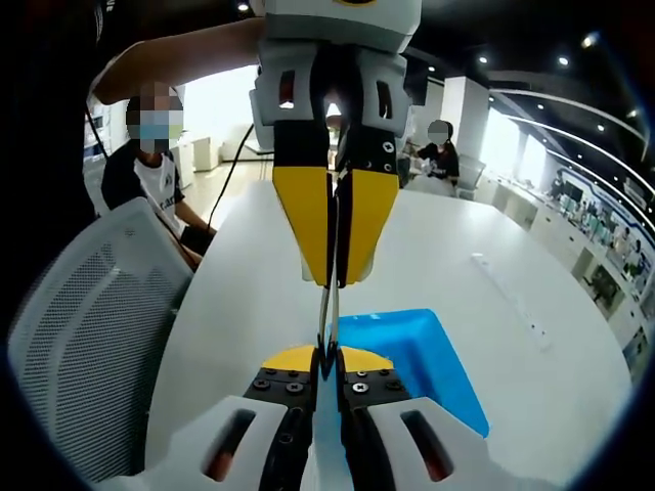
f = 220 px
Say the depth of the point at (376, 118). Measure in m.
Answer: 0.083 m
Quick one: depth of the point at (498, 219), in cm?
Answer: 73.8 cm
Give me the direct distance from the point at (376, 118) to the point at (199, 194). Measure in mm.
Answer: 2930 mm
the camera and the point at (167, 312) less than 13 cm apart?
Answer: no
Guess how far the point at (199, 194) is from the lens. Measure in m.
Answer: 2.371 m
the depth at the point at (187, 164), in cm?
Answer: 257.0 cm
